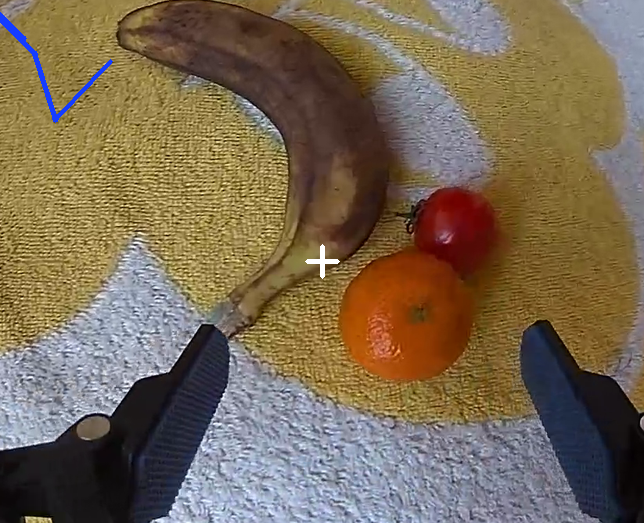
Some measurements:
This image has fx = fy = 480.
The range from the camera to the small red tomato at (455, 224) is 14.8 cm.
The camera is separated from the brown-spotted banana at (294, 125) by 14.9 cm.
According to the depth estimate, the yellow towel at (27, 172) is 14.9 cm from the camera.
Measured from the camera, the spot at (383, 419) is 15.3 cm away.
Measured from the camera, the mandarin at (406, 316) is 12.9 cm away.
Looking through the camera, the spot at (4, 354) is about 13.7 cm away.
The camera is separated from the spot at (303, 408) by 15.1 cm.
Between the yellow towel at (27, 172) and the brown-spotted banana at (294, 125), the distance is 9.9 cm.
